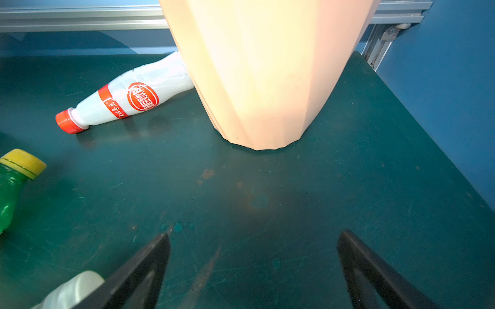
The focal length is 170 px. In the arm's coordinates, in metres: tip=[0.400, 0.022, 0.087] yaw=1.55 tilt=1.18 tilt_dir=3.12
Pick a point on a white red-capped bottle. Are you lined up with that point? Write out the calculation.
White red-capped bottle: pixel (152, 83)
Where the gripper would land if it went straight down: (247, 263)
Offset right in the picture: about -0.132 m
Offset up in the picture: about 0.198 m
Picture right, in the arm's axes = (cos(yaw), sin(yaw)) = (cos(1.55), sin(1.55)) = (0.021, 1.000)
Picture up, in the arm's axes = (-sin(yaw), cos(yaw)) = (-1.000, 0.021)
Move = offset right * picture right + offset up * picture up = -0.132 * (0.021, 1.000) + 0.198 * (-1.000, 0.021) = (-0.201, -0.128) m
New position = tip + move = (0.400, 0.022) + (-0.201, -0.128) = (0.199, -0.106) m
Length of the move = sqrt((-0.201)^2 + (-0.128)^2) = 0.238 m
Lined up (within 0.02 m)? 0.238 >= 0.02, so no
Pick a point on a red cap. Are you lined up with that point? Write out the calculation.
Red cap: pixel (66, 123)
Where the gripper would land if it went straight down: (247, 263)
Offset right in the picture: about -0.243 m
Offset up in the picture: about 0.149 m
Picture right, in the arm's axes = (cos(yaw), sin(yaw)) = (cos(1.55), sin(1.55)) = (0.021, 1.000)
Picture up, in the arm's axes = (-sin(yaw), cos(yaw)) = (-1.000, 0.021)
Move = offset right * picture right + offset up * picture up = -0.243 * (0.021, 1.000) + 0.149 * (-1.000, 0.021) = (-0.154, -0.240) m
New position = tip + move = (0.400, 0.022) + (-0.154, -0.240) = (0.246, -0.218) m
Length of the move = sqrt((-0.154)^2 + (-0.240)^2) = 0.285 m
Lined up (within 0.02 m)? 0.285 >= 0.02, so no
